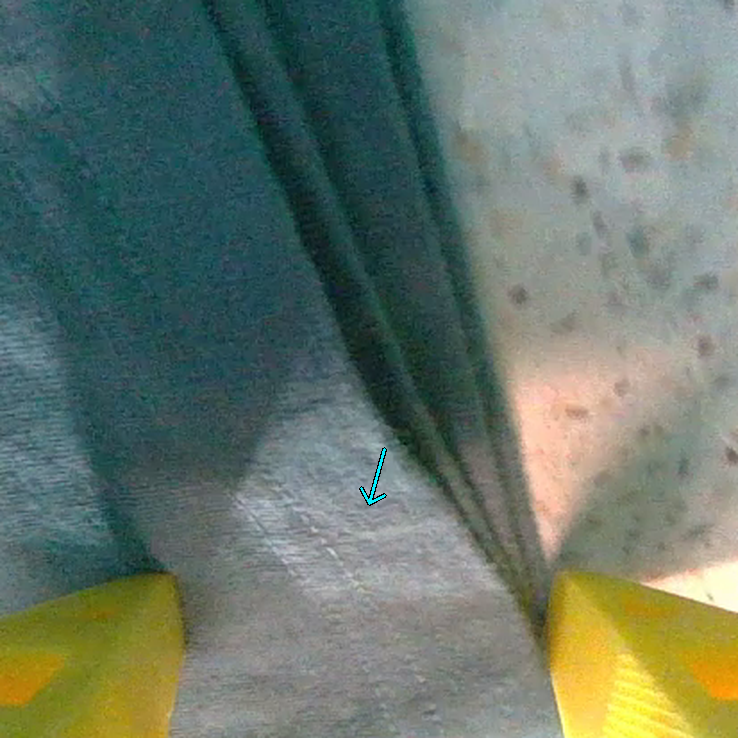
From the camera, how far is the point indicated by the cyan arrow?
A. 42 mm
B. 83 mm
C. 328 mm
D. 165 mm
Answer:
B
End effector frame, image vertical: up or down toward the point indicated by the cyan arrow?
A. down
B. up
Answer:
B
